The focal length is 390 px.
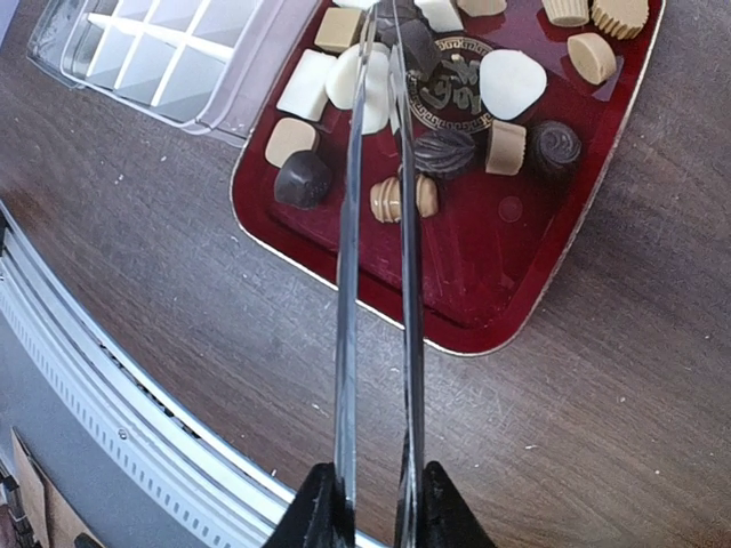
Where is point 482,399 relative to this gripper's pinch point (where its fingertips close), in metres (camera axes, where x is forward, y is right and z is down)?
(0.100, 0.057, 0.013)

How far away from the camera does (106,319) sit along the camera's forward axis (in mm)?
269

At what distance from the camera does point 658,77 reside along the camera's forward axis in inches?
5.81

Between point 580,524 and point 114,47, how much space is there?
1.427 feet

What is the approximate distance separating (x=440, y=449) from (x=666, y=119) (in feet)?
0.719

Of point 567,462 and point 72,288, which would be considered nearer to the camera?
point 567,462

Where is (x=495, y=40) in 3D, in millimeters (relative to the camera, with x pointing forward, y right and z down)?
(169, 64, -119)

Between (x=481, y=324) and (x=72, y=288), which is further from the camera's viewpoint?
(x=72, y=288)

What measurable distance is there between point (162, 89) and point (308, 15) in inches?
3.44

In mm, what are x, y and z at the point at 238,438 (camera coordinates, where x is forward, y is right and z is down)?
(240, -92, 116)

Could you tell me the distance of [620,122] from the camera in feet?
0.463

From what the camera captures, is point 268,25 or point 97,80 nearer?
point 268,25

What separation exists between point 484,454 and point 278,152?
0.660 ft

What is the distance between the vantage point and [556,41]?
0.526 feet

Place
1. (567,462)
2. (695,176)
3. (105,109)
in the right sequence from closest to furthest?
(695,176) < (567,462) < (105,109)

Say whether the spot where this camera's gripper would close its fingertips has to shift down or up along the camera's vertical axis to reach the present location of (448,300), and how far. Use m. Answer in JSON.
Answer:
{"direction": "up", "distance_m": 0.040}

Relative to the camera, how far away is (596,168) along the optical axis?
14.9 cm

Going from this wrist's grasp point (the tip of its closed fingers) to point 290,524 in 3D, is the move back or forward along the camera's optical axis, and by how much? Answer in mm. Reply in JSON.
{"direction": "back", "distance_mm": 29}

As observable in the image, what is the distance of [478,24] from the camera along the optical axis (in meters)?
0.170

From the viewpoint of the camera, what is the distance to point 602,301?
0.171 m

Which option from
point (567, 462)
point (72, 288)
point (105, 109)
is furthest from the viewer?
point (72, 288)

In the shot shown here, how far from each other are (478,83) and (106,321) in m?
0.319

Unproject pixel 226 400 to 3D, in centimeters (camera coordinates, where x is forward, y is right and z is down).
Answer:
(23.9, -9.7, 8.6)

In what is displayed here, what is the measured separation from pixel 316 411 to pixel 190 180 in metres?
0.167

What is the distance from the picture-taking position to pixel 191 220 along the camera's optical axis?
9.14 inches

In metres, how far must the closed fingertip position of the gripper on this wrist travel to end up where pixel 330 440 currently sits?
0.138

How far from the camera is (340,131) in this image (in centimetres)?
19.6
